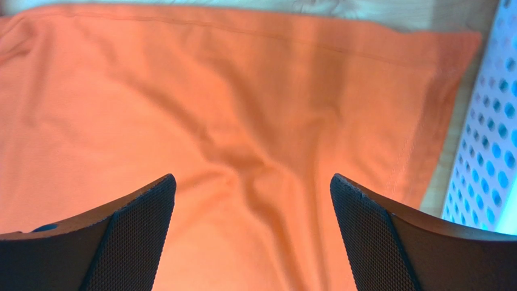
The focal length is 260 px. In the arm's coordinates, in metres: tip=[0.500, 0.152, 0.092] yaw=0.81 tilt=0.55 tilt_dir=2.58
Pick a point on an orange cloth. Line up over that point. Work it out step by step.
Orange cloth: pixel (252, 102)
Going straight down, the gripper lands at: (265, 134)
Error right in the picture ≈ -0.011 m
Error up in the picture ≈ 0.026 m
Picture right, in the arm's axes = (cos(yaw), sin(yaw)) = (cos(0.81), sin(0.81)) = (0.689, 0.724)
Picture up, in the arm's axes = (-sin(yaw), cos(yaw)) = (-0.724, 0.689)
Move = error right * picture right + error up * picture up = -0.011 * (0.689, 0.724) + 0.026 * (-0.724, 0.689) = (-0.026, 0.010) m
New position = tip + move = (0.500, 0.152) + (-0.026, 0.010) = (0.474, 0.162) m
Length of the move = sqrt((-0.026)^2 + 0.010^2) = 0.028 m
Lined up to begin with (within 0.02 m)? 0.028 >= 0.02, so no
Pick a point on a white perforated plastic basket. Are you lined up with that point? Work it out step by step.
White perforated plastic basket: pixel (480, 205)
Going straight down, the gripper lands at: (265, 134)
Error right in the picture ≈ 0.137 m
Error up in the picture ≈ -0.024 m
Picture right, in the arm's axes = (cos(yaw), sin(yaw)) = (cos(0.81), sin(0.81)) = (0.689, 0.724)
Picture up, in the arm's axes = (-sin(yaw), cos(yaw)) = (-0.724, 0.689)
Move = error right * picture right + error up * picture up = 0.137 * (0.689, 0.724) + (-0.024) * (-0.724, 0.689) = (0.112, 0.083) m
New position = tip + move = (0.500, 0.152) + (0.112, 0.083) = (0.612, 0.235) m
Length of the move = sqrt(0.112^2 + 0.083^2) = 0.139 m
Lined up (within 0.02 m)? 0.139 >= 0.02, so no
